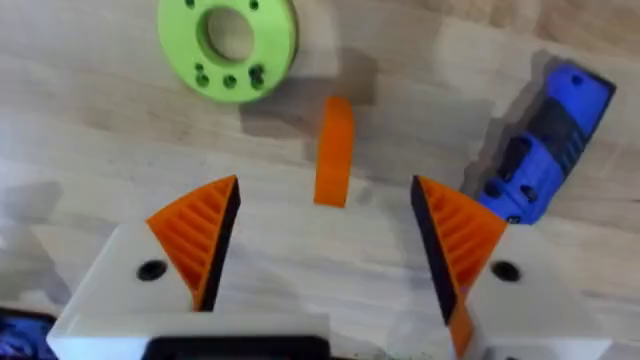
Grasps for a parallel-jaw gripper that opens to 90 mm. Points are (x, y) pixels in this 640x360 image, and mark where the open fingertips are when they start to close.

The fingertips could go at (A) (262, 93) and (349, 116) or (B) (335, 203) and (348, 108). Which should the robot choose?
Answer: B

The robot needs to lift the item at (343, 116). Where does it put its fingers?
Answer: [[301, 148], [366, 158]]

